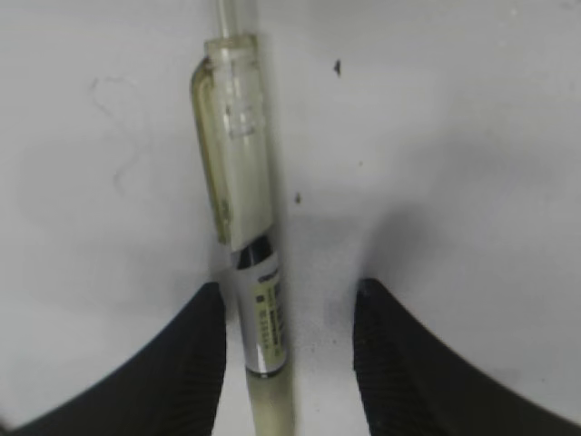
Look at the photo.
1. what depth is the spot at <162, 100> at
10 cm from the camera.
2. what depth is the spot at <376, 381> at
10 cm from the camera.
3. what depth is the spot at <368, 165> at
10 cm from the camera.
